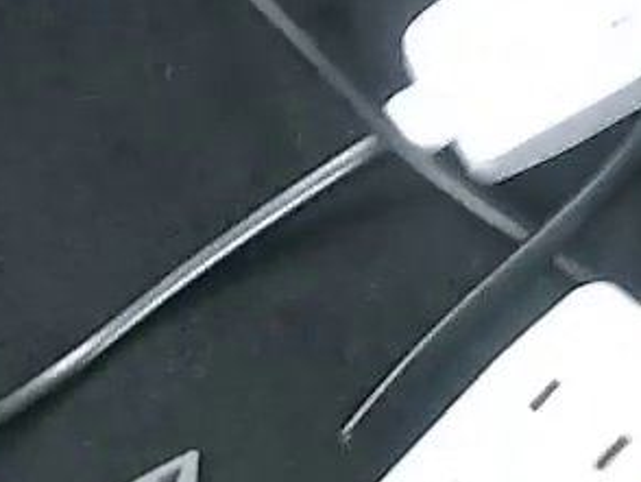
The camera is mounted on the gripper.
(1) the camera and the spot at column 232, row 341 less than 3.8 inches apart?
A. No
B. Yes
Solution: A
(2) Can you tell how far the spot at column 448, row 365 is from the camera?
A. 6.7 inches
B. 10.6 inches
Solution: A
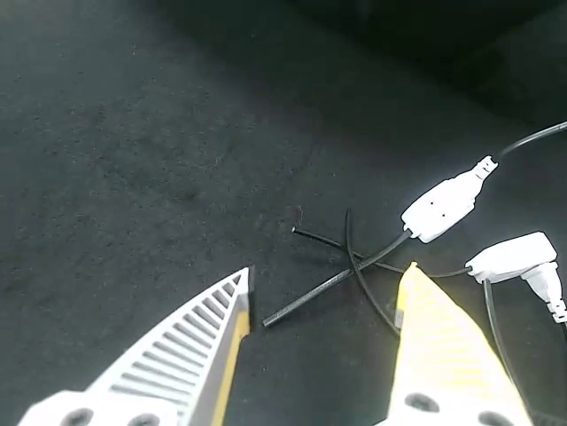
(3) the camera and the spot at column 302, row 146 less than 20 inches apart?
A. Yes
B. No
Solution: A
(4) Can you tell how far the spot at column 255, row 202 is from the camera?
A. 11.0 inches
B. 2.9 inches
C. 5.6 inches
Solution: A
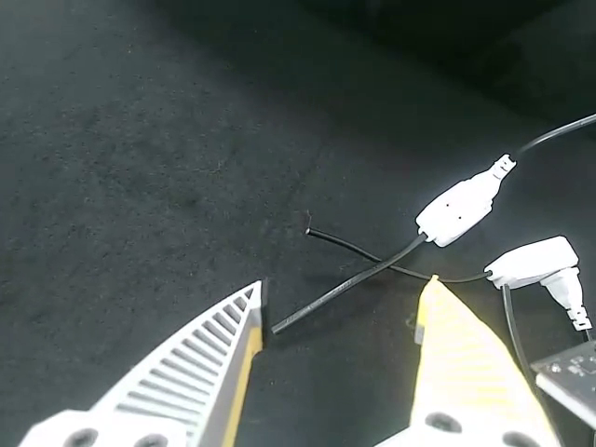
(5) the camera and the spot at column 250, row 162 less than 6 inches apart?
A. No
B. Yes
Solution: A
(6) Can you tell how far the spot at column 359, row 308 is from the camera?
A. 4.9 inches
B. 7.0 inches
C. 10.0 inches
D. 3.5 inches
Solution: C
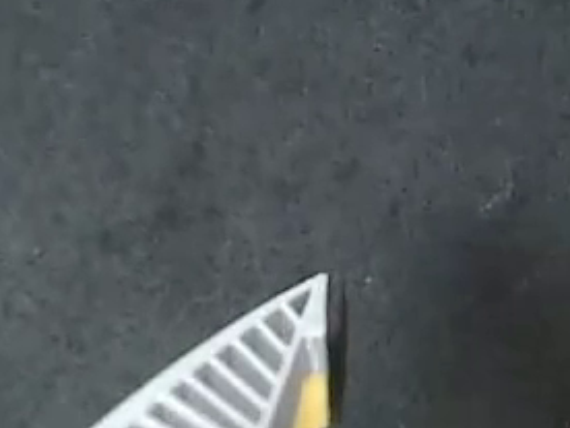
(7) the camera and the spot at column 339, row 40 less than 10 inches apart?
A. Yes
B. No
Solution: A
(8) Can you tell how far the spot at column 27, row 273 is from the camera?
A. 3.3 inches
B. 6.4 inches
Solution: B
